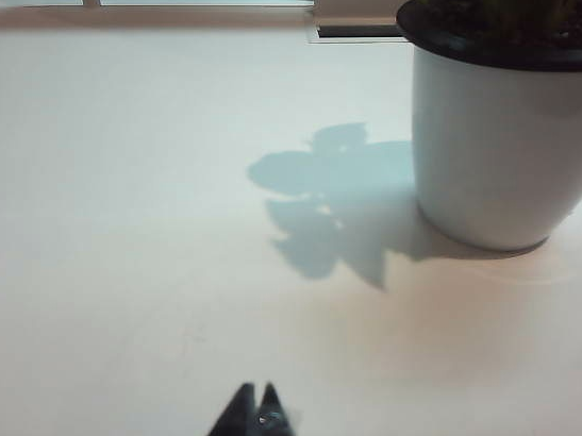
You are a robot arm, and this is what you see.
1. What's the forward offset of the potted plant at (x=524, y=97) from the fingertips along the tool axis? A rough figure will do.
6 inches
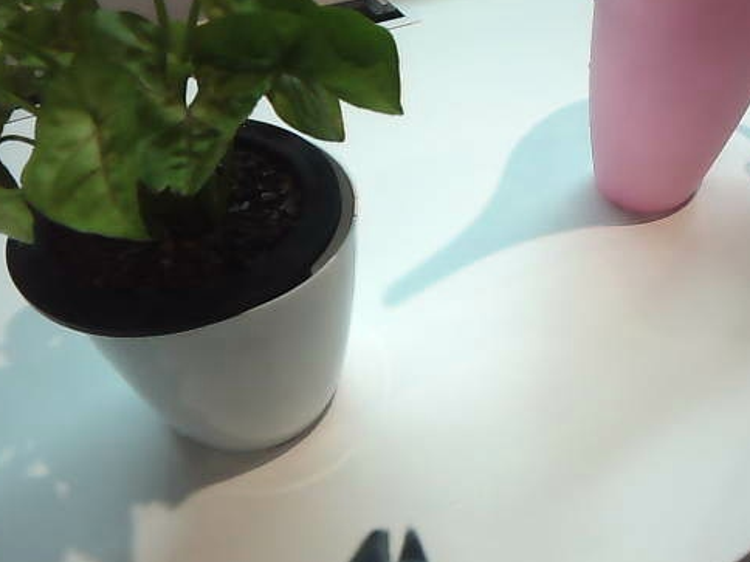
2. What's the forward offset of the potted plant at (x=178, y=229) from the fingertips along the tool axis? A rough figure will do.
8 inches
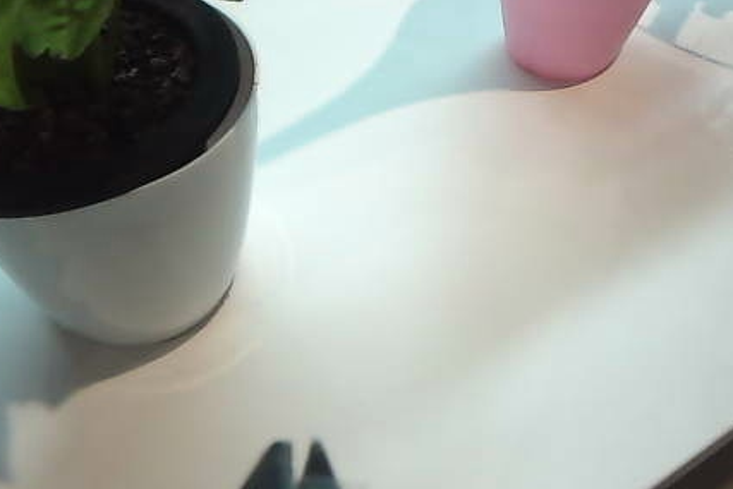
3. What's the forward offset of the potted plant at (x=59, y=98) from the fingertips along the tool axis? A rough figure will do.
8 inches
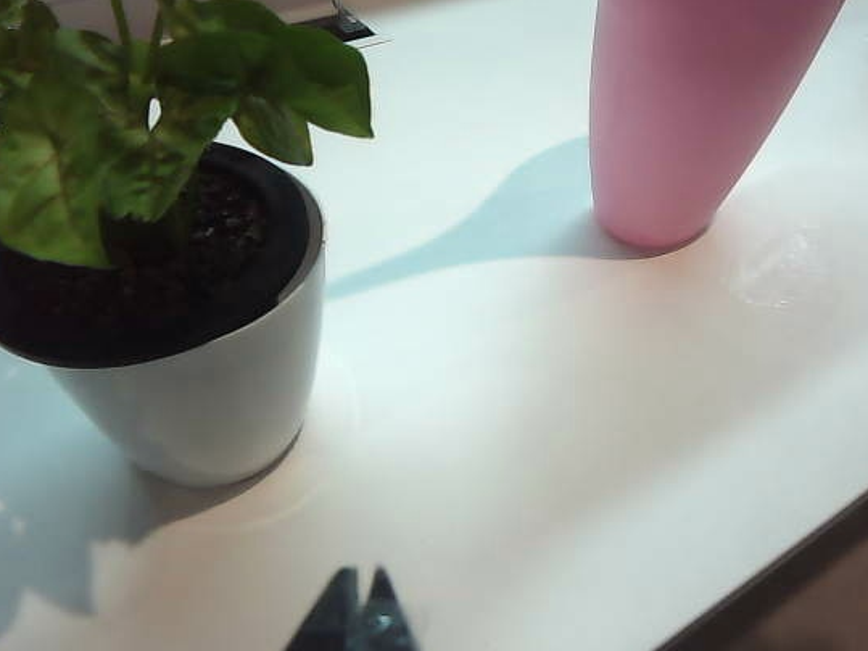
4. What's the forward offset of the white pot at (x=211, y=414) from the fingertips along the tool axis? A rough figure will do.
7 inches
